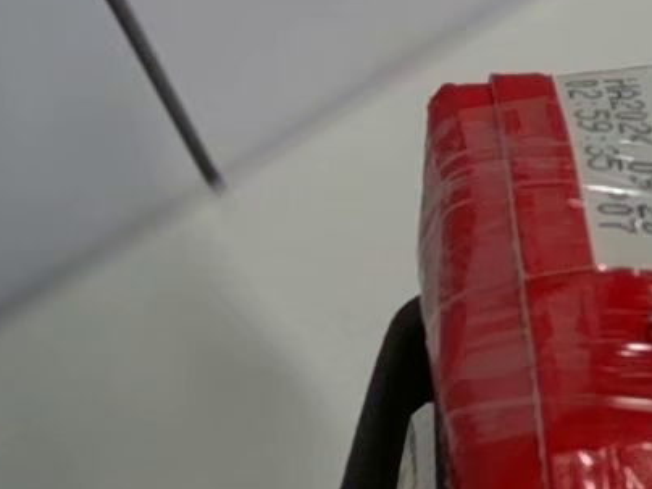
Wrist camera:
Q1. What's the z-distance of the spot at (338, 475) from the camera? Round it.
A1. 35 centimeters

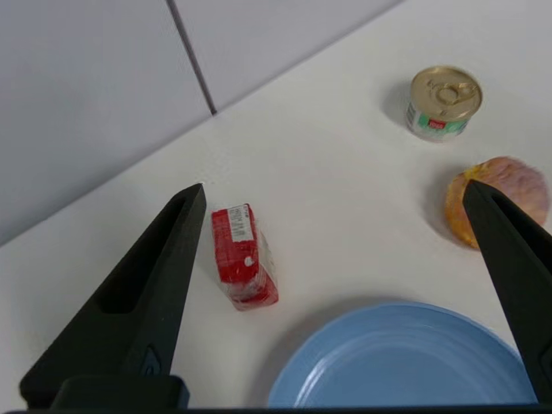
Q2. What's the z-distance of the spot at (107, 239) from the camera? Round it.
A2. 35 centimeters

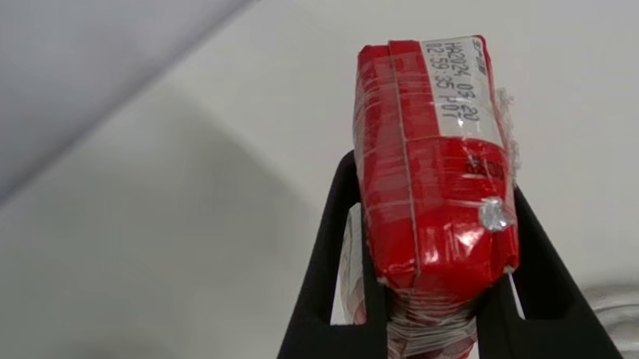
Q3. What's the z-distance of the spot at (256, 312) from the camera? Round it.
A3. 28 centimeters

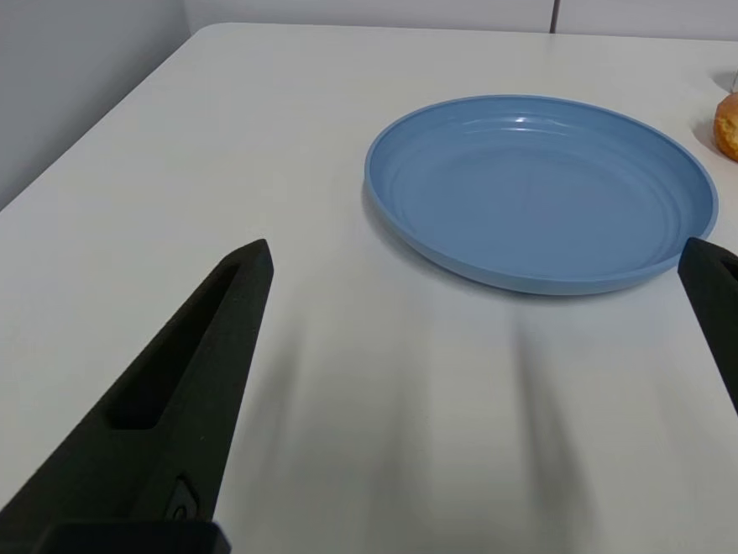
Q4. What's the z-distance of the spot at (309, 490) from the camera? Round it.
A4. 19 centimeters

